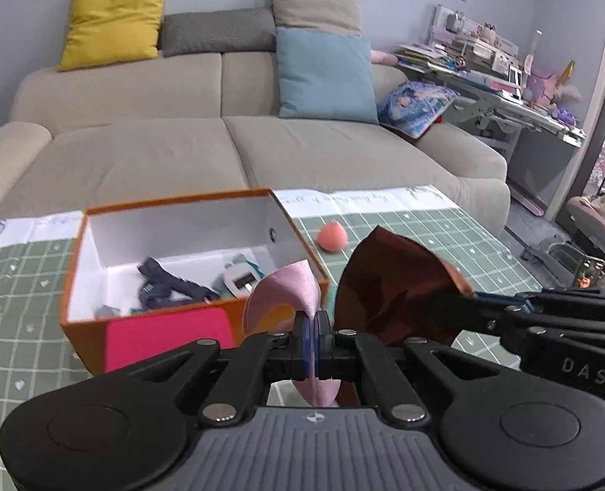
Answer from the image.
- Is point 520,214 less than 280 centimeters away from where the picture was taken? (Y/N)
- Y
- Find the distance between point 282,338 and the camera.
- The camera depth at point 282,338 is 10.7 centimeters.
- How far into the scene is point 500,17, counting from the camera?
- The distance from the camera to point 500,17 is 145.5 centimeters.
